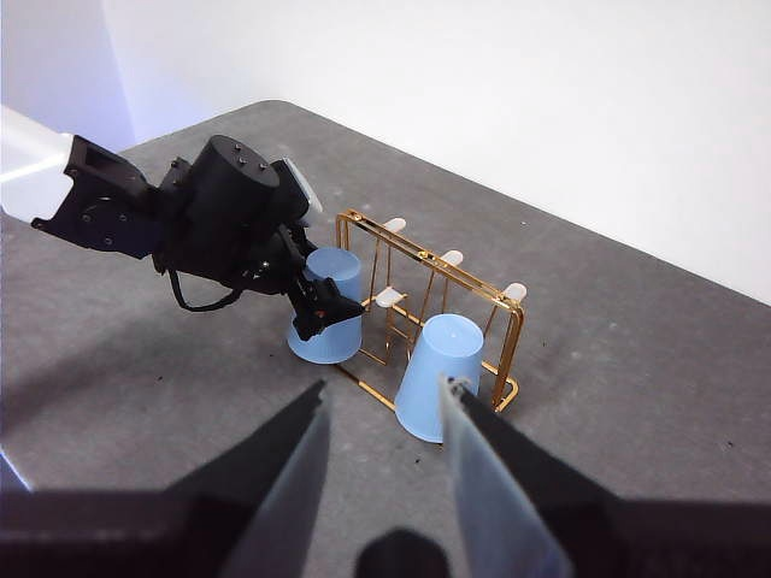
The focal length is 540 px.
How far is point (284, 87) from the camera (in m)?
1.10
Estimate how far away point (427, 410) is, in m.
0.51
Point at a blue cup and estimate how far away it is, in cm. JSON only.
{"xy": [448, 349], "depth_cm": 47.4}
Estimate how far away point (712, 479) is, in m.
0.56
